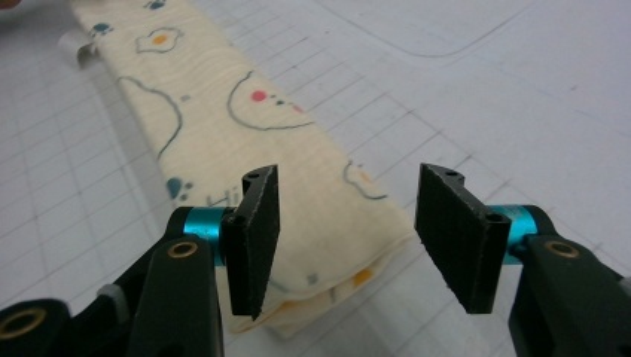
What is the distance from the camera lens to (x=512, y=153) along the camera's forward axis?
14.8 centimetres

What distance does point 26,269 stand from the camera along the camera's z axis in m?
0.15

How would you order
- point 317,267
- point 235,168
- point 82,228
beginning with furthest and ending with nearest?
point 82,228
point 235,168
point 317,267

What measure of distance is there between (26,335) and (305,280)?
0.257 feet

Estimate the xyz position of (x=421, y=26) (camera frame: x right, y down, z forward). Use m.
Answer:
(0.070, -0.099, 0.210)

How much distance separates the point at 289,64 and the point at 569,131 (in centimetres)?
15.5

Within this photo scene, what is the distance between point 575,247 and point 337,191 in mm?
68

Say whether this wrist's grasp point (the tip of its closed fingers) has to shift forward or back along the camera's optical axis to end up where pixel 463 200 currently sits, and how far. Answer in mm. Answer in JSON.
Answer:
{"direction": "back", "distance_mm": 38}

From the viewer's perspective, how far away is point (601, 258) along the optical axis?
0.12 metres

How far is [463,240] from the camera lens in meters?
0.07

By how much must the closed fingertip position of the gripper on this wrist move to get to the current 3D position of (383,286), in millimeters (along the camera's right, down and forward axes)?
(17, 35, 12)

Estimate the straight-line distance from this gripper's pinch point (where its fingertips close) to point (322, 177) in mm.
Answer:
14

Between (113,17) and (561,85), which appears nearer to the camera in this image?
(561,85)

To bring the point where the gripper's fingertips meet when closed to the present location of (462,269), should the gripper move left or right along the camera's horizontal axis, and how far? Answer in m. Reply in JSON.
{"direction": "right", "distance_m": 0.024}

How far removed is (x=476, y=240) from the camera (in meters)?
0.07

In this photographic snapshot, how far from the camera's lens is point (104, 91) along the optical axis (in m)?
0.22

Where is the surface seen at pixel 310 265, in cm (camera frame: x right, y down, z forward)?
(-0.2, 3.1, 11.6)

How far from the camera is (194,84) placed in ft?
0.59

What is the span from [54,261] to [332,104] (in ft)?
0.52

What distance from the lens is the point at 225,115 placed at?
162 mm

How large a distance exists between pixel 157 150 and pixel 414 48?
0.521 ft

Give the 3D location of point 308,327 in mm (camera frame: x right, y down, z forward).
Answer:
(-2, 56, 120)

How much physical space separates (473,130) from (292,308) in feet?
0.39

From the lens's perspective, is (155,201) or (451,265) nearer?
(451,265)

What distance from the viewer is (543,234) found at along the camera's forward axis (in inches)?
2.81

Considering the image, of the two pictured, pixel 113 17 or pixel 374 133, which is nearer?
pixel 374 133

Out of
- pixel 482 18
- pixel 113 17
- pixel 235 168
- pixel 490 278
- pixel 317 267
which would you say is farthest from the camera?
pixel 113 17
